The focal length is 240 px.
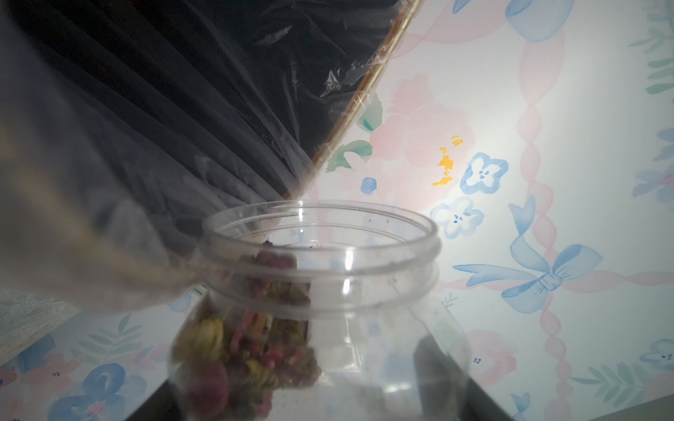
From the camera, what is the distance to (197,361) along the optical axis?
83 millimetres

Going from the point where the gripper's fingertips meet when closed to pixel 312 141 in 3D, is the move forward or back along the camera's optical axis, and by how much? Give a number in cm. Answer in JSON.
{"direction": "forward", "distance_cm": 9.1}

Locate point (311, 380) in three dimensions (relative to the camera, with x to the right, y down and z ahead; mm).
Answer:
(-3, 46, 68)

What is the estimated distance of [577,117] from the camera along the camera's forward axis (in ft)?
0.94

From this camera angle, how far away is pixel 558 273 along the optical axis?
371 mm

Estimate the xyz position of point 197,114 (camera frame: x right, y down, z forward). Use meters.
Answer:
(-0.088, -0.063, 0.166)

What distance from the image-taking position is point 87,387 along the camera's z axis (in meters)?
0.44

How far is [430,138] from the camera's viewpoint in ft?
1.11

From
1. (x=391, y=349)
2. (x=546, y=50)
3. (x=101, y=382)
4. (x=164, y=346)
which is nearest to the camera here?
(x=391, y=349)

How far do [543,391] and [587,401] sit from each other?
0.221 ft

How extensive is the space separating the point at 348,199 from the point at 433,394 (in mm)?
340

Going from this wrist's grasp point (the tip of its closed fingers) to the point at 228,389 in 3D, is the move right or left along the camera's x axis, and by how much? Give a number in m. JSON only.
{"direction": "left", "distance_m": 0.032}

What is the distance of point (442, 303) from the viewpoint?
45.0 centimetres

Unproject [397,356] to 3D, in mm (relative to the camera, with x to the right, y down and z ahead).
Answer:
(28, 50, 87)

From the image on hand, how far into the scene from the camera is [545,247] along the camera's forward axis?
1.179 feet

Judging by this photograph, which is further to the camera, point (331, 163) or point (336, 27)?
point (331, 163)

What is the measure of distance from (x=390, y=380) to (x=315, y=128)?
0.522 ft

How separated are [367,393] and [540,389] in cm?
64.6

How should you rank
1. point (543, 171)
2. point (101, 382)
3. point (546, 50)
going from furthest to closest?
1. point (101, 382)
2. point (543, 171)
3. point (546, 50)

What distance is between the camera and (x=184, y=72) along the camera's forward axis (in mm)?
169

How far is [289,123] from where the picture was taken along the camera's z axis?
0.603ft

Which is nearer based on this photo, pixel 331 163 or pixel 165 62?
pixel 165 62

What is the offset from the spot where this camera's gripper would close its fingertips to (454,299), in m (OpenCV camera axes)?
(0.247, 0.105, 0.345)

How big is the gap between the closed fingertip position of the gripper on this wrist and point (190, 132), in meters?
0.15

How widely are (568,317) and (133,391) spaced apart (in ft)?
2.64

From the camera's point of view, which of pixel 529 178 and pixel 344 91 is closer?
pixel 344 91

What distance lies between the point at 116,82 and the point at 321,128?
141 mm
